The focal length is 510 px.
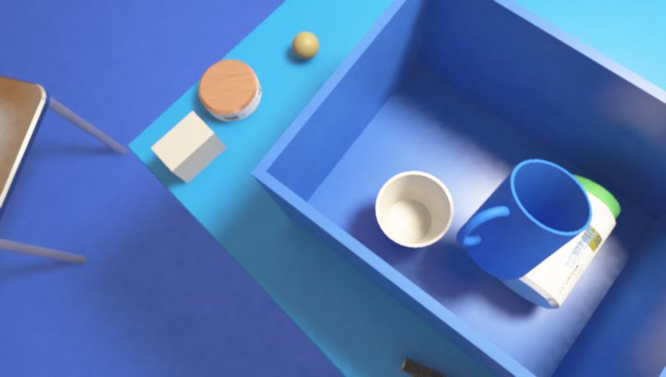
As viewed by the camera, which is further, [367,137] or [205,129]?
[367,137]

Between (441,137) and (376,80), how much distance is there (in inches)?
5.86

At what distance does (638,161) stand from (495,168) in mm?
171

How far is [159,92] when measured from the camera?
1.787m

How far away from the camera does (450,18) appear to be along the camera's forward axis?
1.959 ft

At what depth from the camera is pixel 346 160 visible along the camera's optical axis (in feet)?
2.356

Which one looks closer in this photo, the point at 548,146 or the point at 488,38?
the point at 488,38

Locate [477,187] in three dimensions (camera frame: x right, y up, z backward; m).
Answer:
(0.195, 0.002, -0.696)

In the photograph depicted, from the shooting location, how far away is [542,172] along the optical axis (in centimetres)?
53.4

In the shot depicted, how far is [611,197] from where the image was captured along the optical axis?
0.598 meters

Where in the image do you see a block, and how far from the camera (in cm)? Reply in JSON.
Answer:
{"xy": [188, 148], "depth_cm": 67.6}

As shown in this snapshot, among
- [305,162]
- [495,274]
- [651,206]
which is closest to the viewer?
[495,274]

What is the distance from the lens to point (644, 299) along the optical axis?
0.544 m

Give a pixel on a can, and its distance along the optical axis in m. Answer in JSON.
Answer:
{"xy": [229, 90], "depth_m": 0.722}

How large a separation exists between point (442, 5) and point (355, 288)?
367mm

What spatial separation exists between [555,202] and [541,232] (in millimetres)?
86

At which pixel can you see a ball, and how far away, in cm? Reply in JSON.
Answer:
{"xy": [305, 45], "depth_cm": 72.7}

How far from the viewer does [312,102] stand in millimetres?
508

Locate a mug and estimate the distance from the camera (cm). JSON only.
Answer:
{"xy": [516, 230], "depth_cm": 49.5}

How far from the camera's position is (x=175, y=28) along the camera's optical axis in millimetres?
1843

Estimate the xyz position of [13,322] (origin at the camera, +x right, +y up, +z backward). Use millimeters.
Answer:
(-1014, -425, -1629)
